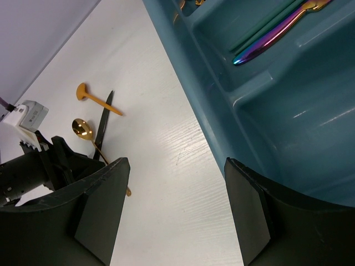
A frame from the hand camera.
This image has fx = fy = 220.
> gripper to the black knife at (103, 125): go left or go right?
Left
> Fingertips to the purple-iridescent utensil at (277, 33): how far (m)?
About 0.207 m
